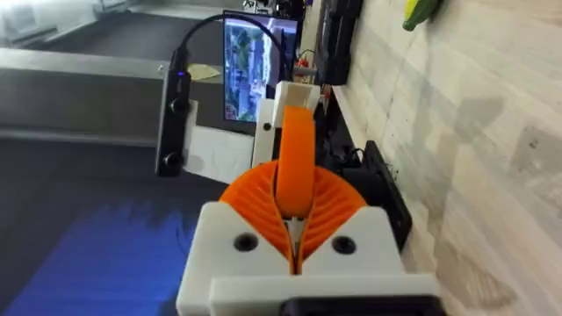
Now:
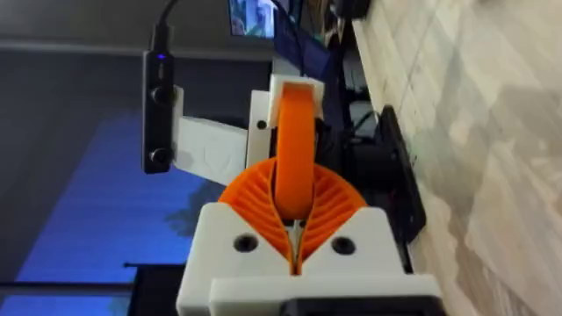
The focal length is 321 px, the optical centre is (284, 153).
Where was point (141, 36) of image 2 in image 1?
[136, 126]
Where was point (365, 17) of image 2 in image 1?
[345, 82]
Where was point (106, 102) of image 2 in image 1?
[91, 185]
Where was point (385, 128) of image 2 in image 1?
[368, 158]
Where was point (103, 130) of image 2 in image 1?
[82, 213]
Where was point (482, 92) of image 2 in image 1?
[442, 92]
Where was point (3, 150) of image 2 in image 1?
out of view
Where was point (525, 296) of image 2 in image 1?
[500, 230]
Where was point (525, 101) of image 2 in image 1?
[472, 82]
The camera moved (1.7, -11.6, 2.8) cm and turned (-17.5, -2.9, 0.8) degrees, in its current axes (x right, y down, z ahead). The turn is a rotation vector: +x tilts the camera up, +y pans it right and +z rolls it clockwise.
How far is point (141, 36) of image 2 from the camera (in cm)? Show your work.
Match in image 1: (136, 126)
Lens distortion: small
Corrected for the turn = (136, 126) rotated by (17.5, 2.9, -0.8) degrees = (144, 25)
Parallax in y = 25 - 36 = -11 px
Pixels from centre = 25 - 153 = -128 px
Depth = (focal length * move down - pixels from centre * move ahead) / parallax = (321 * (-11.6) - (-128) * 2.8) / (-11) = (-3723.6 - (-358.4)) / (-11) = -3365.2 / (-11) = 305.9 cm
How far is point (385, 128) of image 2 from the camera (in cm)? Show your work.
Match in image 1: (368, 158)
Lens distortion: small
Corrected for the turn = (368, 158) rotated by (17.5, 2.9, -0.8) degrees = (389, 55)
Parallax in y = 55 - 128 = -73 px
Pixels from centre = 55 - 153 = -98 px
Depth = (focal length * move down - pixels from centre * move ahead) / parallax = (321 * (-11.6) - (-98) * 2.8) / (-73) = (-3723.6 - (-274.4)) / (-73) = -3449.2 / (-73) = 47.2 cm
